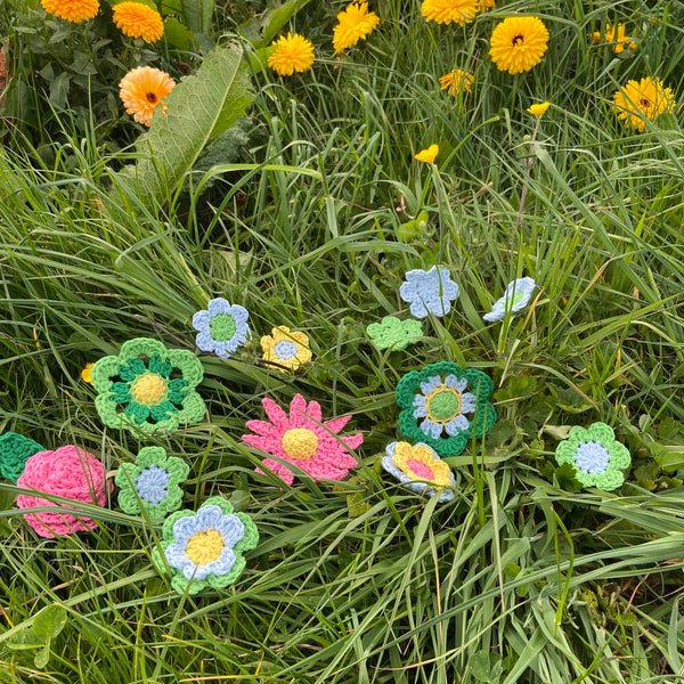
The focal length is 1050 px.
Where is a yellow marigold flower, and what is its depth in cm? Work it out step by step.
Location: (518, 43)
Edge pixels: (495, 63), (543, 22)
Apparent size = √((543 − 495)² + (63 − 22)²) = 63 px
Physical size ≈ 6.0 cm
Depth = focal length × physical size / apparent size = 1050 × 6.0 / 63 = 100.0 cm
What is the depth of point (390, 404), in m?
0.82
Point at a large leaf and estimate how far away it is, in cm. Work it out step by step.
Location: (187, 127)
Edge pixels: (116, 202), (241, 49)
Apparent size = √((241 − 116)² + (202 − 49)²) = 198 px
Physical size ≈ 17.8 cm
Depth = focal length × physical size / apparent size = 1050 × 17.8 / 198 = 94.4 cm
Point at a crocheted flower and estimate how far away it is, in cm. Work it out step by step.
Location: (303, 440)
Edge pixels: (247, 422), (355, 458)
Apparent size = √((355 − 247)² + (458 − 422)²) = 114 px
Physical size ≈ 8.6 cm
Depth = focal length × physical size / apparent size = 1050 × 8.6 / 114 = 79.2 cm
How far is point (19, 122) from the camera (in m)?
1.02
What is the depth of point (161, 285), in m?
0.84
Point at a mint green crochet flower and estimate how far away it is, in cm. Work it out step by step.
Location: (148, 387)
Edge pixels: (94, 385), (194, 388)
Apparent size = √((194 − 94)² + (388 − 385)²) = 100 px
Physical size ≈ 7.7 cm
Depth = focal length × physical size / apparent size = 1050 × 7.7 / 100 = 80.8 cm
